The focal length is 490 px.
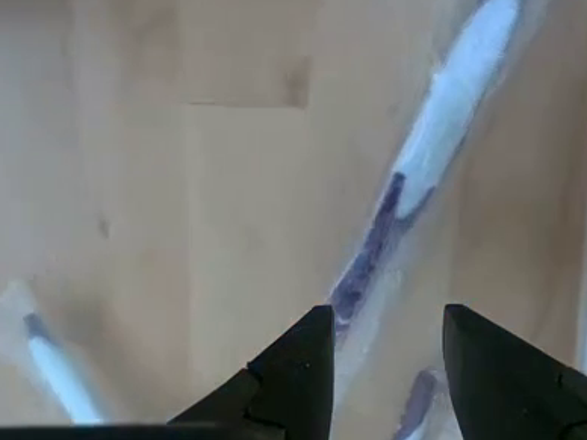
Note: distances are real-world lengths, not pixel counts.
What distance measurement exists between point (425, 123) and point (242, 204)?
0.210 feet

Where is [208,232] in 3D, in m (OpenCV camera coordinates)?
(-0.028, 0.004, 0.169)

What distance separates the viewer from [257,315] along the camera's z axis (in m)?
0.168

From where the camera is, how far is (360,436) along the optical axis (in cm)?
16.0

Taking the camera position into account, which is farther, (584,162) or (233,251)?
(233,251)

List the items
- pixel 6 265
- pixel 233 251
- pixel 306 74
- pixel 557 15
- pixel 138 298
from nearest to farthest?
pixel 557 15
pixel 306 74
pixel 233 251
pixel 138 298
pixel 6 265

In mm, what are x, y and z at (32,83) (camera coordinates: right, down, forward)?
(-95, -50, 190)

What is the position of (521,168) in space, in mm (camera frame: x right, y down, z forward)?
(58, -13, 119)

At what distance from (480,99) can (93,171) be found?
138 mm

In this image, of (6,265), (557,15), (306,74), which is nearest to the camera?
(557,15)

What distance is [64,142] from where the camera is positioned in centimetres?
19.0

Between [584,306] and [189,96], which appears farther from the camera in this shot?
[189,96]

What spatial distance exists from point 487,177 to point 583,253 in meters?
0.030

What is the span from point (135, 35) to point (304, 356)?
129 mm

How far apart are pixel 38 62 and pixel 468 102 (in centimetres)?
15.3

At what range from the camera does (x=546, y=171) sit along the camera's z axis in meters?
0.117

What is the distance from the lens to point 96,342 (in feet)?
0.686

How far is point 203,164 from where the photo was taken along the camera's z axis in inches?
6.43

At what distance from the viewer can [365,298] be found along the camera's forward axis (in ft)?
0.484

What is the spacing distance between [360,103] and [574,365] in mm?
92

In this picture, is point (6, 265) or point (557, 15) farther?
point (6, 265)

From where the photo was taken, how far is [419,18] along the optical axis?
12.3 centimetres

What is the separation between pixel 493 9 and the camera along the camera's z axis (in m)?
0.114
